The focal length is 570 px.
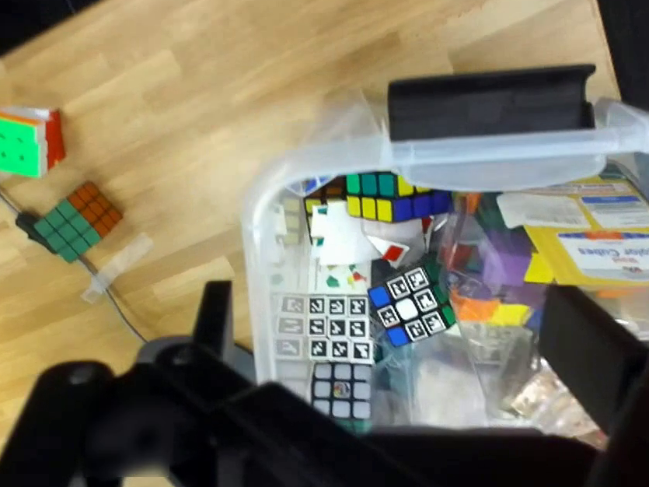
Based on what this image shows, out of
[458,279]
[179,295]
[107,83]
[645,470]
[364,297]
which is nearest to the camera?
[645,470]

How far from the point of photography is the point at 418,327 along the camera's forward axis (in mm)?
483

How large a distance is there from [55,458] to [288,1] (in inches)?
21.00

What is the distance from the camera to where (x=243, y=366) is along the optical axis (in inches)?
27.69

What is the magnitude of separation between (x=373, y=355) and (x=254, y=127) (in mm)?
268

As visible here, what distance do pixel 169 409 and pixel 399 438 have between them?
0.147ft

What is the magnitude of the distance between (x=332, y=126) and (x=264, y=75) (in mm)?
119

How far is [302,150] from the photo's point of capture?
0.313m

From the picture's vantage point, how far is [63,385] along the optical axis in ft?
0.330

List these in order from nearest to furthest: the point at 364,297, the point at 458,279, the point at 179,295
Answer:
the point at 458,279
the point at 364,297
the point at 179,295

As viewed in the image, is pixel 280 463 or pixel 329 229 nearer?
pixel 280 463

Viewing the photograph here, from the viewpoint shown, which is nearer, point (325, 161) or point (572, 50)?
point (325, 161)

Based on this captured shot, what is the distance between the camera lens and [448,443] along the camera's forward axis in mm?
96

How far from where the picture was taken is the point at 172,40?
0.570 metres

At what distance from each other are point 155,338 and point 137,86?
1.047 ft

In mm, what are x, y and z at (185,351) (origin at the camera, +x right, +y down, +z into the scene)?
(-28, 22, 114)

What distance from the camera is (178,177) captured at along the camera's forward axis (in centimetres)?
63.2

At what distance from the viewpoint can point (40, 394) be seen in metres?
0.099

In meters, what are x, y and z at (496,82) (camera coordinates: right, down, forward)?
(0.102, -0.096, 0.347)

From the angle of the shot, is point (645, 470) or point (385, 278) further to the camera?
point (385, 278)

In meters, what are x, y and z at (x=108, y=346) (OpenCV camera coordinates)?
(-0.287, 0.137, 0.741)

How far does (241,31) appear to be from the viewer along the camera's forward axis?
561 mm

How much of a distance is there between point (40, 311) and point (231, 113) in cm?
37.6
